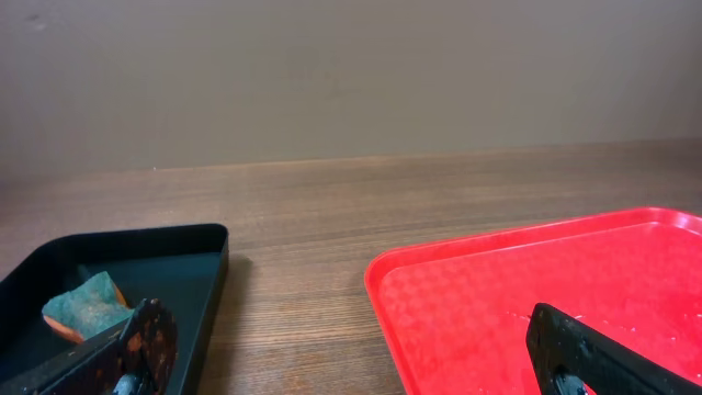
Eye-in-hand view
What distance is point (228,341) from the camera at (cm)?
About 29.4 centimeters.

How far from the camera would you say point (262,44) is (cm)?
About 52.0 centimeters from the camera.

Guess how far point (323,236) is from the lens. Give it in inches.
Estimated at 16.6 inches.

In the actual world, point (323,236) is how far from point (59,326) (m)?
Just about 0.251 meters.

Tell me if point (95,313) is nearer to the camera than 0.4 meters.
yep

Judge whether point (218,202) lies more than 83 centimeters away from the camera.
nope

